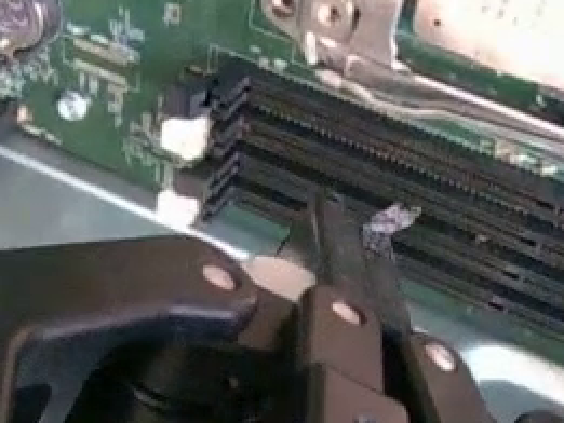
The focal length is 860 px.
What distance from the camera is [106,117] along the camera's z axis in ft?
0.724

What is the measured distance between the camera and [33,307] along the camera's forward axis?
89 millimetres

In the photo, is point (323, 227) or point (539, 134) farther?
point (539, 134)

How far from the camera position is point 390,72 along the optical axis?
0.177 meters

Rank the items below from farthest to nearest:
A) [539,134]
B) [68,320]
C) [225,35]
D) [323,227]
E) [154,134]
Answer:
[154,134]
[225,35]
[539,134]
[323,227]
[68,320]

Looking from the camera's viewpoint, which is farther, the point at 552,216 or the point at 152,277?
the point at 552,216

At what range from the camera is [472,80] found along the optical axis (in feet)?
0.559

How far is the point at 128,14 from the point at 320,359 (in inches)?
4.80

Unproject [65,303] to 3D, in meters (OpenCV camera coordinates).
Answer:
(-0.023, 0.010, 0.092)

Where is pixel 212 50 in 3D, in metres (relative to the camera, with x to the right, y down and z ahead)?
(-0.015, -0.035, 0.195)

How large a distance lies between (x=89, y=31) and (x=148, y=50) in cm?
1.6

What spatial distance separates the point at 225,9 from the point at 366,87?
3.5cm

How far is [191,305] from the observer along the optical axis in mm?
103

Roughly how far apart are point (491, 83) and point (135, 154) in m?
0.096

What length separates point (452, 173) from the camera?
0.183 m

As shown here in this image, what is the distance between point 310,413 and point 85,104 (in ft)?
0.492

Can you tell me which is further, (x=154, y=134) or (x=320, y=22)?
(x=154, y=134)

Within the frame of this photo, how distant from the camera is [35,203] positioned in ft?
0.726

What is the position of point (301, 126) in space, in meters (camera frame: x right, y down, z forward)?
(0.004, -0.019, 0.192)

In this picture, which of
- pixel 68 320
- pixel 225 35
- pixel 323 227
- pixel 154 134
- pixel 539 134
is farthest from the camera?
pixel 154 134

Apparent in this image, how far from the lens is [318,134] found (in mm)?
192

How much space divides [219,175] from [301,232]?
5.5cm

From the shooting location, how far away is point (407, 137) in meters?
0.184
